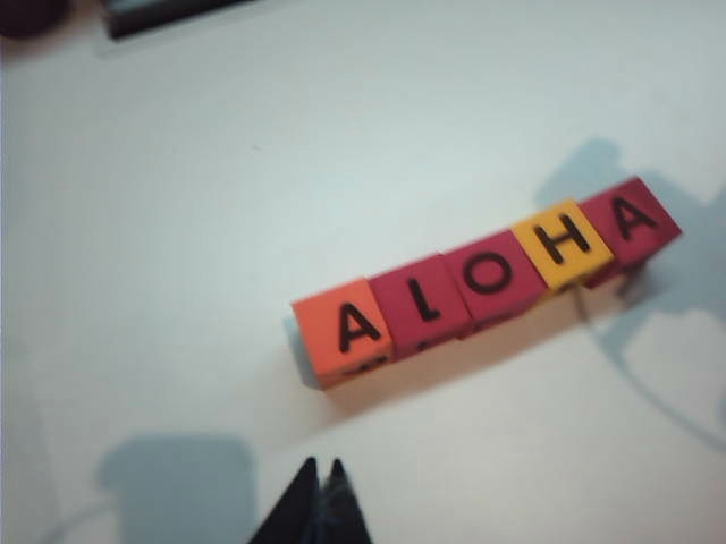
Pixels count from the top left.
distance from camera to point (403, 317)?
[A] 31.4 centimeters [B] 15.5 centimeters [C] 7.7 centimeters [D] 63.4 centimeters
[A] 31.4 centimeters

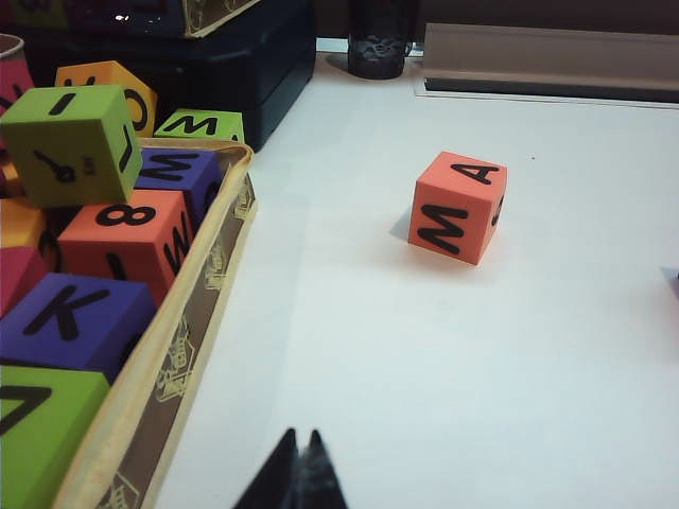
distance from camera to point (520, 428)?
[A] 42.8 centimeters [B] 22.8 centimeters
[B] 22.8 centimeters

